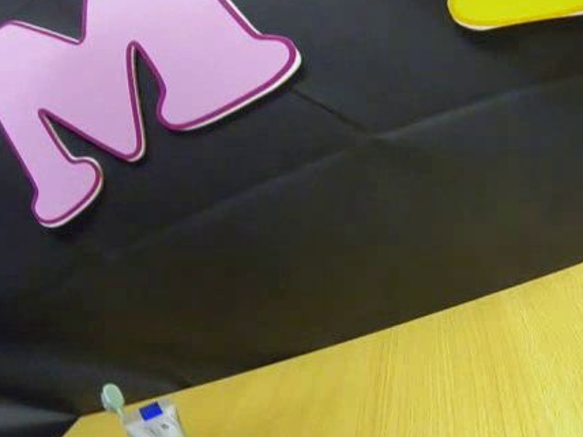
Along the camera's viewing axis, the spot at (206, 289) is 0.521 m out.
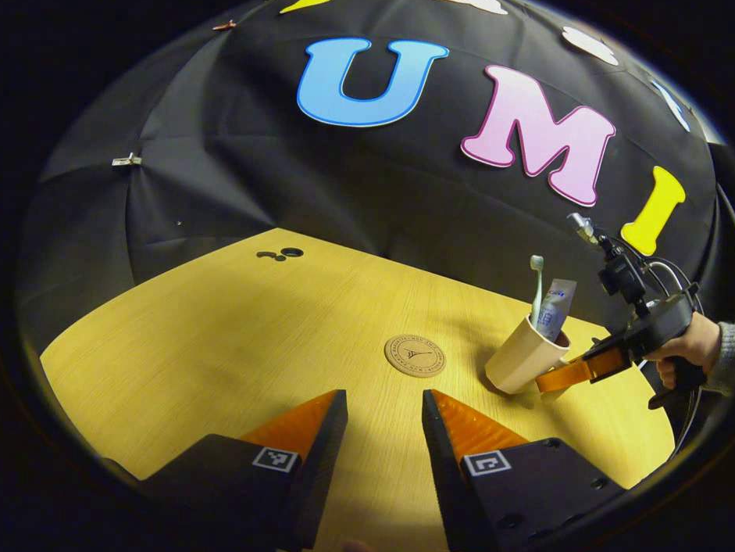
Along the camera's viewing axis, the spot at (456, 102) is 0.374 m out.
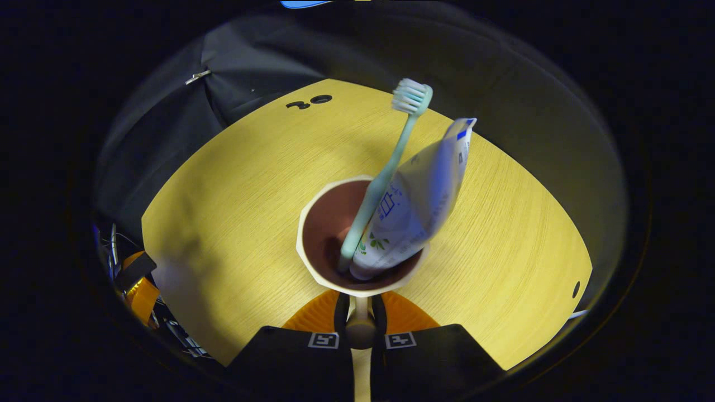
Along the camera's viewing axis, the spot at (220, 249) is 0.199 m out.
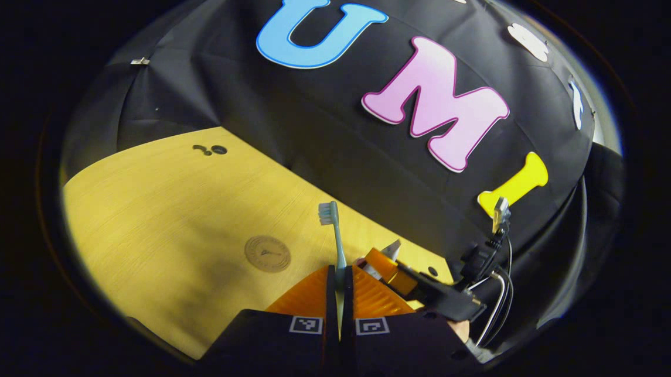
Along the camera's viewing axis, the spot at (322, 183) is 0.633 m out.
